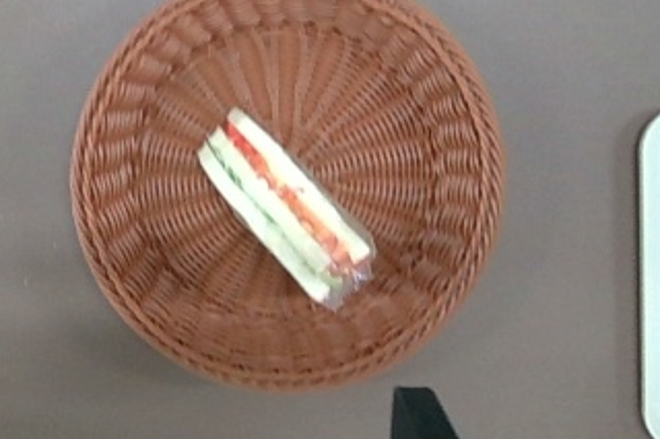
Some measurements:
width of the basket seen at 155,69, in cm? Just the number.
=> 29.3
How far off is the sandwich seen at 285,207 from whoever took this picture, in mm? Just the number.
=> 508
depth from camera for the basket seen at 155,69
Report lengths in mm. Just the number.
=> 564
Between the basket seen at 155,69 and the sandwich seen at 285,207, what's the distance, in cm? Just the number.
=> 13.9
